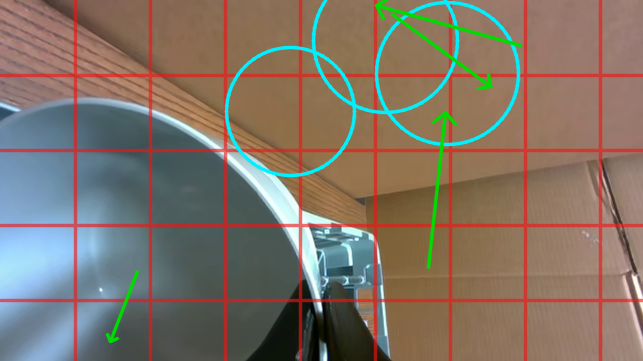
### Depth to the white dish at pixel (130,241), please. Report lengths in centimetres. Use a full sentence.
The camera's distance to the white dish at pixel (130,241) comes out to 14.0 cm.

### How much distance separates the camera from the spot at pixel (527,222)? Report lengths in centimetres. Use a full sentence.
The z-distance from the camera to the spot at pixel (527,222) is 61.4 cm.

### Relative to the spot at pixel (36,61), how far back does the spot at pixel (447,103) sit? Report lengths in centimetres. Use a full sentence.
Measured from the camera, the spot at pixel (447,103) sits behind the spot at pixel (36,61) by 15.6 cm.

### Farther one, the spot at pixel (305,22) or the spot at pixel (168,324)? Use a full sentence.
Seen from the camera, of the spot at pixel (305,22) and the spot at pixel (168,324) the further one is the spot at pixel (305,22).

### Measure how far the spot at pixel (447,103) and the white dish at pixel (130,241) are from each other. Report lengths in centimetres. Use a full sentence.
The real-world distance between the spot at pixel (447,103) and the white dish at pixel (130,241) is approximately 34.9 cm.

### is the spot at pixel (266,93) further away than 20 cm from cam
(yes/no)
yes

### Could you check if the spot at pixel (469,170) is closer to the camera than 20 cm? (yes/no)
no

